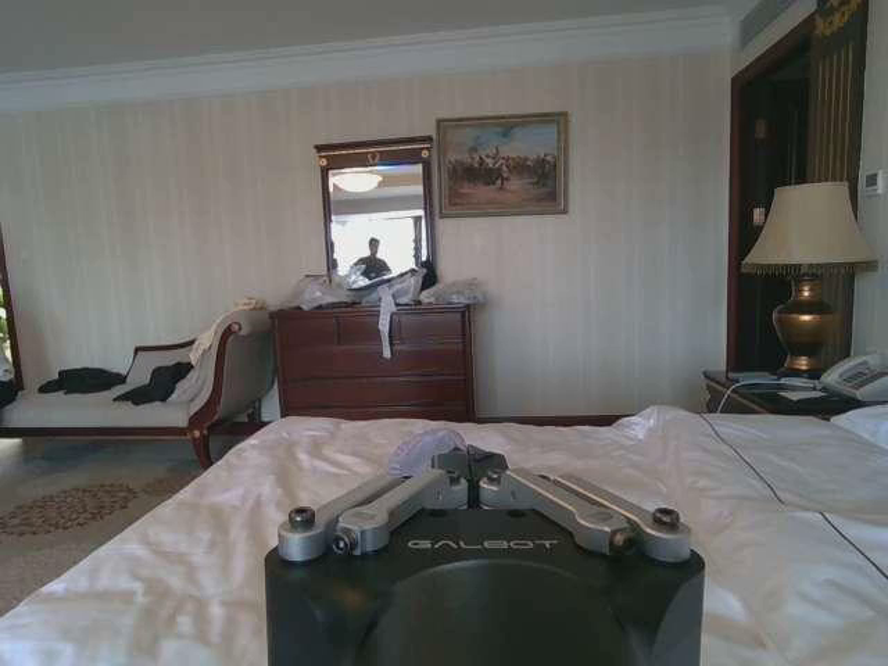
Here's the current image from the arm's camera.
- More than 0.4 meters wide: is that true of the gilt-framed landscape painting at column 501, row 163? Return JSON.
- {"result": true}
